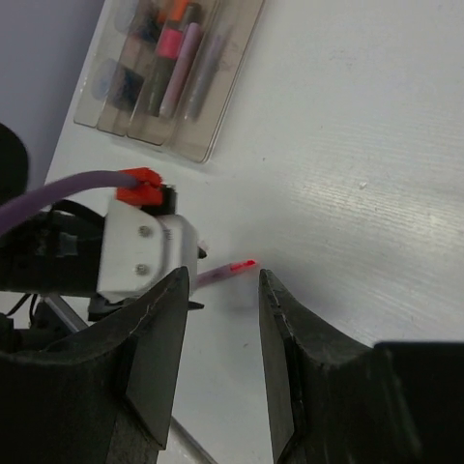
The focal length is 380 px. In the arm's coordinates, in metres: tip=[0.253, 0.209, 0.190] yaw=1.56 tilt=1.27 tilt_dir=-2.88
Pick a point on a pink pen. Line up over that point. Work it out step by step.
Pink pen: at (192, 36)
Where the gripper would land: (389, 309)
Error right in the picture ≈ -0.187 m
Error up in the picture ≈ 0.334 m
Picture right, in the arm's axes = (cos(yaw), sin(yaw)) = (cos(1.56), sin(1.56)) = (0.011, 1.000)
Picture up, in the arm's axes = (-sin(yaw), cos(yaw)) = (-1.000, 0.011)
Move = error right × picture right + error up × picture up = -0.187 × (0.011, 1.000) + 0.334 × (-1.000, 0.011) = (-0.336, -0.183) m
Target = tip + move = (0.253, 0.209) + (-0.336, -0.183) = (-0.083, 0.026) m
Length of the move = √((-0.336)² + (-0.183)²) = 0.383 m
Lined up to begin with (within 0.02 m)? 0.383 ≥ 0.02, so no
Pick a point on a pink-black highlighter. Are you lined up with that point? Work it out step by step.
Pink-black highlighter: at (168, 47)
Where the gripper would land: (389, 309)
Error right in the picture ≈ -0.213 m
Error up in the picture ≈ 0.323 m
Picture right, in the arm's axes = (cos(yaw), sin(yaw)) = (cos(1.56), sin(1.56)) = (0.011, 1.000)
Picture up, in the arm's axes = (-sin(yaw), cos(yaw)) = (-1.000, 0.011)
Move = error right × picture right + error up × picture up = -0.213 × (0.011, 1.000) + 0.323 × (-1.000, 0.011) = (-0.325, -0.209) m
Target = tip + move = (0.253, 0.209) + (-0.325, -0.209) = (-0.072, 0.000) m
Length of the move = √((-0.325)² + (-0.209)²) = 0.386 m
Lined up (within 0.02 m)? 0.386 ≥ 0.02, so no
